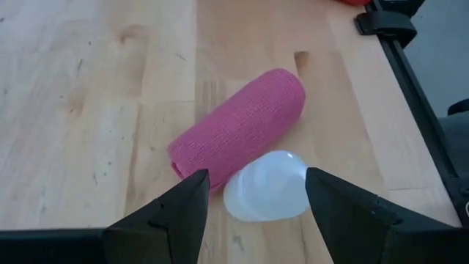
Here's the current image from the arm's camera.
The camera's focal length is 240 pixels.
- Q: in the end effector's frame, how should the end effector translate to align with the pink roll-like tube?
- left 1.7 centimetres, then up 0.1 centimetres
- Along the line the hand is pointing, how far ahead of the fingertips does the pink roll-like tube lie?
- 4.1 centimetres
